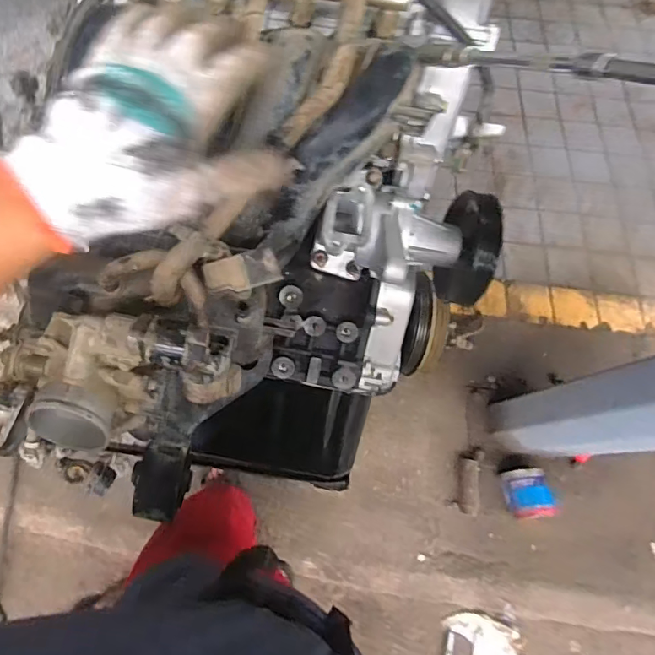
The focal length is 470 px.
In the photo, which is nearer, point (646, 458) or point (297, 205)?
point (297, 205)

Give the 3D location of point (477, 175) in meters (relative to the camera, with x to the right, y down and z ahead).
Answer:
(0.585, -0.637, 1.957)

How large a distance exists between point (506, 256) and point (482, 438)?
0.748 metres

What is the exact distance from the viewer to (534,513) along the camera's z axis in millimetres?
1541

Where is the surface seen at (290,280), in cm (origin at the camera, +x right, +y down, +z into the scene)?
(-4.4, -5.6, 51.0)

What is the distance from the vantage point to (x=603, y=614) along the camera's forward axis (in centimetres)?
154.5

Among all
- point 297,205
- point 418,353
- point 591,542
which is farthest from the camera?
point 591,542

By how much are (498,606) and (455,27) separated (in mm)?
1527

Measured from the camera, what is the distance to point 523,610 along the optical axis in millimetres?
1519

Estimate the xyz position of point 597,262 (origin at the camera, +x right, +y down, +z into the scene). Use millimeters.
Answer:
(950, -269, 1881)

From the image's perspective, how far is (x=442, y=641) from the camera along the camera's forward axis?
58.20 inches

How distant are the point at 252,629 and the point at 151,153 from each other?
0.379 metres

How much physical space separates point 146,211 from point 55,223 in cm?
5.0

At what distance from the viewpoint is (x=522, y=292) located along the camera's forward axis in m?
1.821

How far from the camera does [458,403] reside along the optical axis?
162.0cm

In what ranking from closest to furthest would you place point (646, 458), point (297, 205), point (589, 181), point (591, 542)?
1. point (297, 205)
2. point (591, 542)
3. point (646, 458)
4. point (589, 181)

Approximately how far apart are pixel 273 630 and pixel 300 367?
22.6 cm

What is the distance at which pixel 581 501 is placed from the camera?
157.4 cm

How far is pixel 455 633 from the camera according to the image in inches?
58.26

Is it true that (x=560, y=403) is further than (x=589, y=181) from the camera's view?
No

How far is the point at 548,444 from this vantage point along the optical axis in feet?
4.474

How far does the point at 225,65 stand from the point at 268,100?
55 mm
